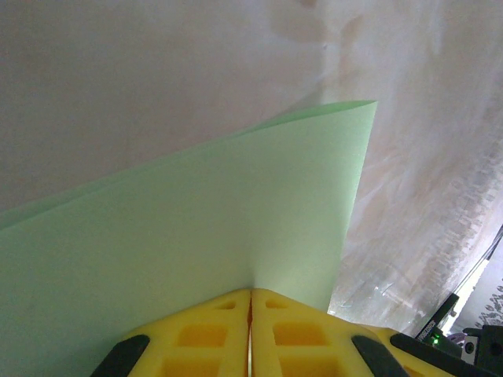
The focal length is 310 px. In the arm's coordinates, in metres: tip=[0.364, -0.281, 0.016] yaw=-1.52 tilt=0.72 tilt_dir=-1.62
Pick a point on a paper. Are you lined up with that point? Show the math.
Paper: at (247, 208)
Going straight down, the gripper lands at: (247, 302)
Gap right in the picture: about -0.003 m
Gap up in the picture: about 0.036 m
Picture right, in the arm's axes = (cos(yaw), sin(yaw)) = (cos(-1.52), sin(-1.52)) = (0.051, -0.999)
Picture up, in the arm's axes = (-sin(yaw), cos(yaw)) = (0.999, 0.051)
Move = gap right * picture right + gap up * picture up = -0.003 * (0.051, -0.999) + 0.036 * (0.999, 0.051) = (0.036, 0.005) m
New position = tip + move = (0.364, -0.281) + (0.036, 0.005) = (0.400, -0.276) m
Distance to move = sqrt(0.036^2 + 0.005^2) = 0.036 m
Lined up (within 0.02 m)? 0.036 >= 0.02, so no
